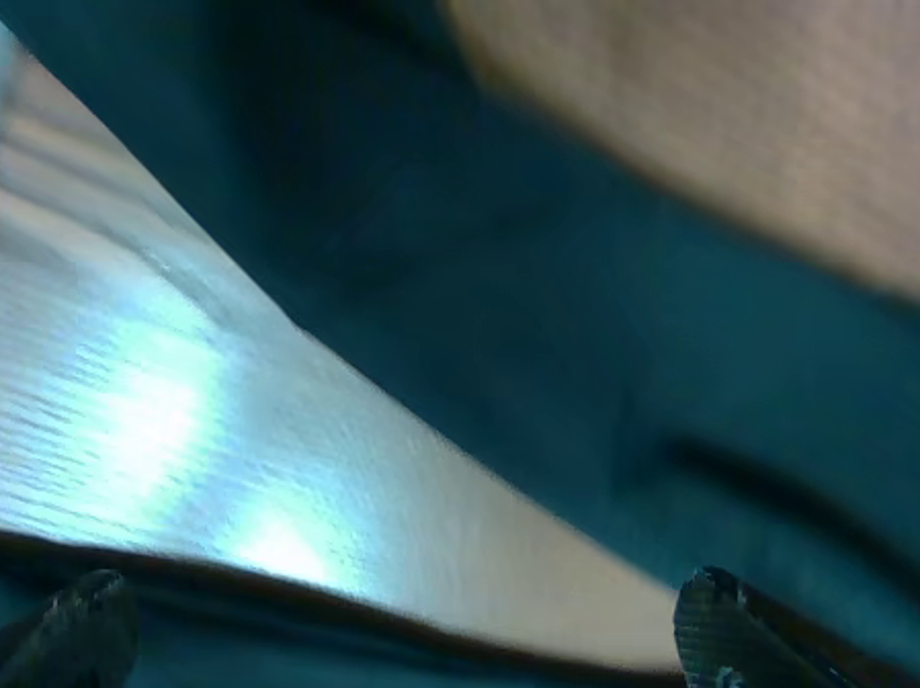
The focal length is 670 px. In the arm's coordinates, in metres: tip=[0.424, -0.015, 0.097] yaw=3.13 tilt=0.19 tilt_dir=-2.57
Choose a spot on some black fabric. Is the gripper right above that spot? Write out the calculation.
Black fabric: pixel (783, 431)
Going straight down, the gripper lands at: (348, 355)
Offset right in the image ≈ 0.149 m
Offset up in the image ≈ -0.032 m
Image right, in the arm's axes = (cos(yaw), sin(yaw)) = (cos(3.13), sin(3.13)) = (-1.000, 0.012)
Image up, in the arm's axes = (-sin(yaw), cos(yaw)) = (-0.012, -1.000)
Move = offset right · image right + offset up · image up = 0.149 · (-1.000, 0.012) + (-0.032) · (-0.012, -1.000) = (-0.149, 0.034) m
Goal = tip + move = (0.424, -0.015) + (-0.149, 0.034) = (0.275, 0.019) m
Distance to move = √((-0.149)² + 0.034²) = 0.153 m
Lined up (within 0.02 m)? 0.153 ≥ 0.02, so no
